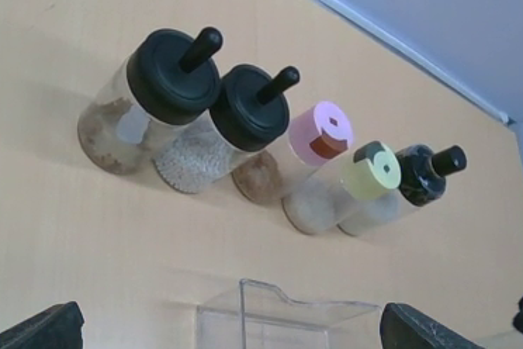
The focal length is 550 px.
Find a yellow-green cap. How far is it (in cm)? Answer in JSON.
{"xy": [371, 173], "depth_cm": 47.7}
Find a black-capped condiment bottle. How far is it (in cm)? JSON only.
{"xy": [166, 83], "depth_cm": 35.6}
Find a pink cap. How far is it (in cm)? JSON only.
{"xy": [319, 132], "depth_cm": 44.5}
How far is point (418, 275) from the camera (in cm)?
66.1
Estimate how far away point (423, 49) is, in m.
0.848
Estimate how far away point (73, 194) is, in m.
0.415
